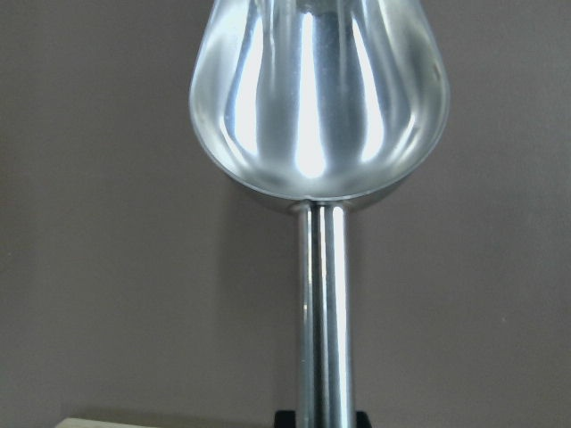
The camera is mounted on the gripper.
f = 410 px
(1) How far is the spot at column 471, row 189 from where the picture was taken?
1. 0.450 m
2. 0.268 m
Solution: 2
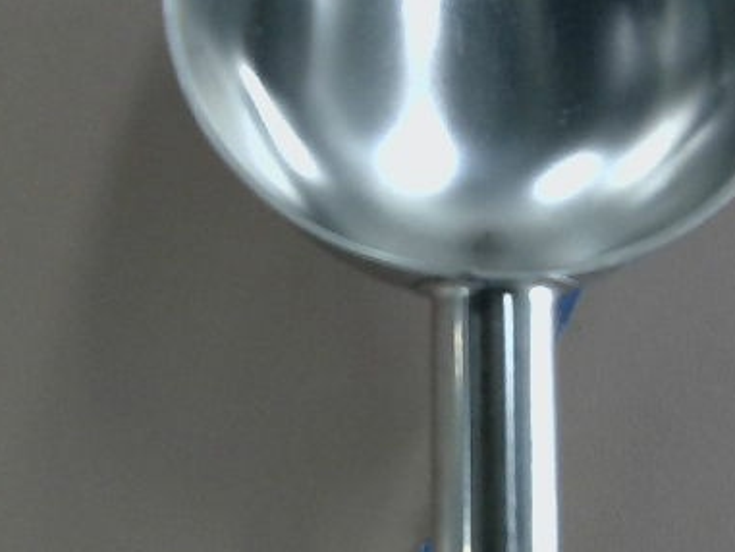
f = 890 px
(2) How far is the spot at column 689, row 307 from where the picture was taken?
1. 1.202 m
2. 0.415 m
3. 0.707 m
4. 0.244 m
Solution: 4
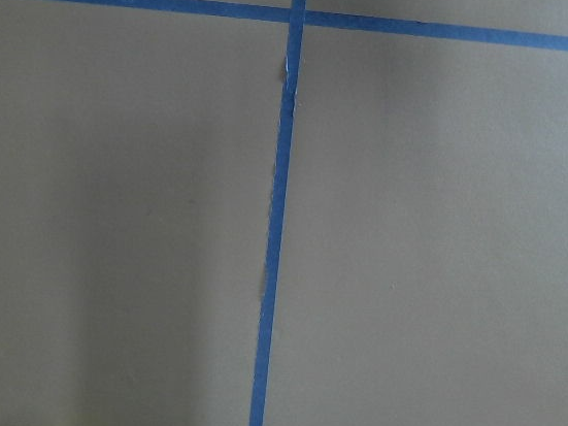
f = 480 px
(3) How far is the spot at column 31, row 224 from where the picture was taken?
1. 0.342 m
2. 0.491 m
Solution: 1
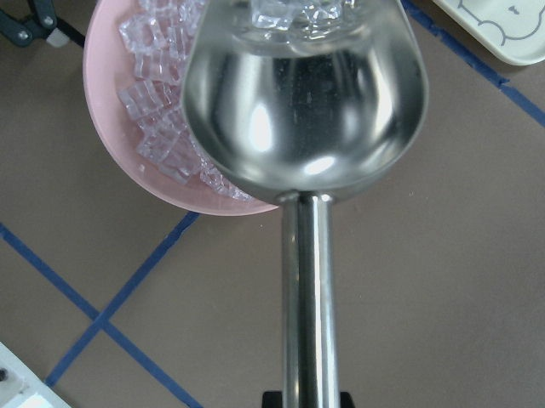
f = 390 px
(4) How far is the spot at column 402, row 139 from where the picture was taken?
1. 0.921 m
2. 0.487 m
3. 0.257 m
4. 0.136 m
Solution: 4
